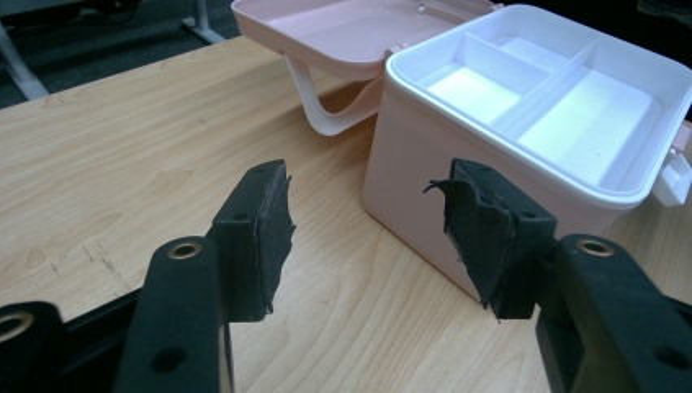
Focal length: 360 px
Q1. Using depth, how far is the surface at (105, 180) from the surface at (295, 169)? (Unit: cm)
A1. Roughly 16.0cm.

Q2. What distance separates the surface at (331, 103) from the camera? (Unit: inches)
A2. Roughly 16.1in.

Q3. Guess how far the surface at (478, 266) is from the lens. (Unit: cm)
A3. Roughly 9.0cm.

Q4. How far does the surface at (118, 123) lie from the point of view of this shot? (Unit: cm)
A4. Roughly 34.4cm.

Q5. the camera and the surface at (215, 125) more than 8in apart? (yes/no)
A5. Yes.

